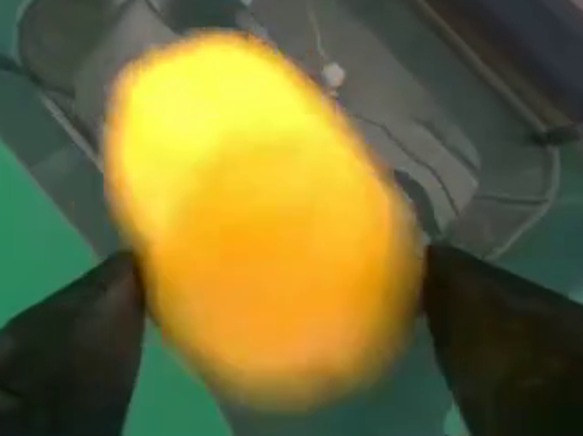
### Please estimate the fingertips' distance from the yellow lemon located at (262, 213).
0.014 meters.

